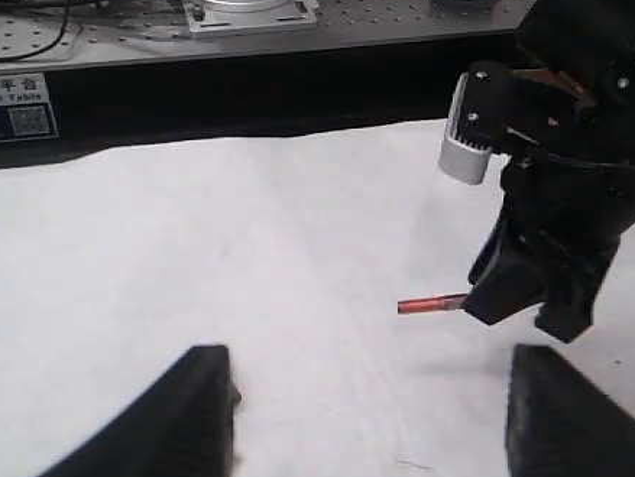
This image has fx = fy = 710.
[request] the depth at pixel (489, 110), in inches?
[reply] 13.5 in.
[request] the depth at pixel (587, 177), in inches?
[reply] 12.7 in.
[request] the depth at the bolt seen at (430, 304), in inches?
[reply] 17.7 in.
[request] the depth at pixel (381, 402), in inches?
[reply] 18.3 in.
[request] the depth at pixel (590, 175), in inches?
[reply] 12.7 in.
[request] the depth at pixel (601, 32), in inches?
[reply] 11.6 in.
